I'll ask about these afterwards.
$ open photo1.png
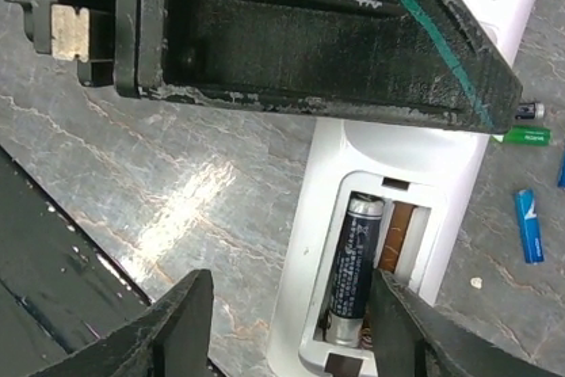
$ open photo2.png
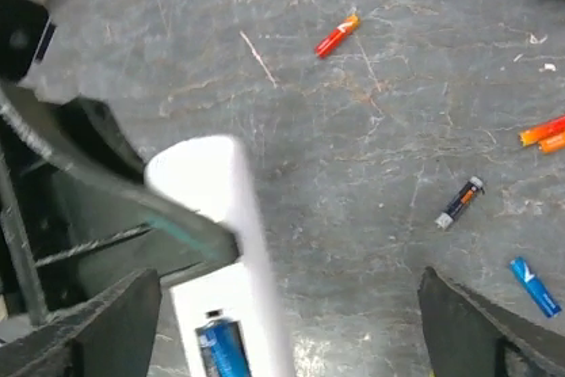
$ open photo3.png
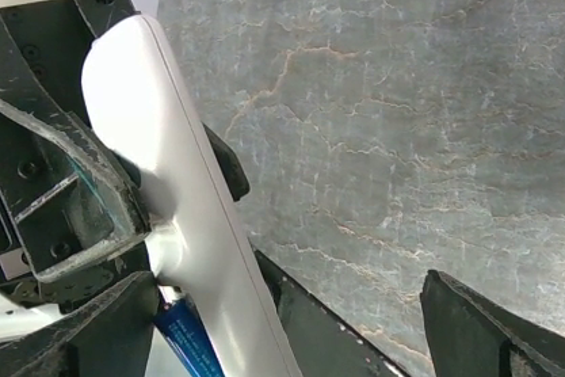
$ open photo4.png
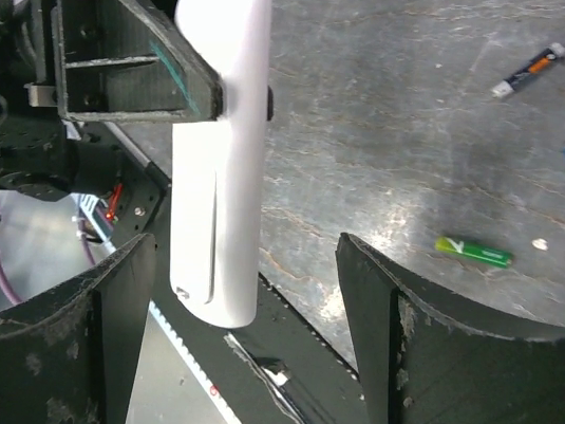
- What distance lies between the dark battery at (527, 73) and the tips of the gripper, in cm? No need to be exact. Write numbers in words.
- Twenty-two centimetres
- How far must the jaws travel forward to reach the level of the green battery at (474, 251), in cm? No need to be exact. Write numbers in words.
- Five centimetres
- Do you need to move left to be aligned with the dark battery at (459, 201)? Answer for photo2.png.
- Nope
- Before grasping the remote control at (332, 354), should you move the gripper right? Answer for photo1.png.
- Yep
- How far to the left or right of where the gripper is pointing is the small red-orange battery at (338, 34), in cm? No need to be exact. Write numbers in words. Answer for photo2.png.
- Right four centimetres
